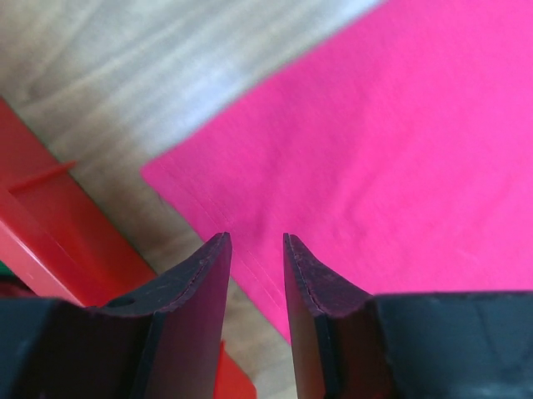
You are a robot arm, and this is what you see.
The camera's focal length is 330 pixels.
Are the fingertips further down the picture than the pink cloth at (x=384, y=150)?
yes
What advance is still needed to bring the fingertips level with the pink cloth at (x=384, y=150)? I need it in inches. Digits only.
2
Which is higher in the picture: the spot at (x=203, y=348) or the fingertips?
the fingertips
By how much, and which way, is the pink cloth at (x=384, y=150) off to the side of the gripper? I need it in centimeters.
7 right
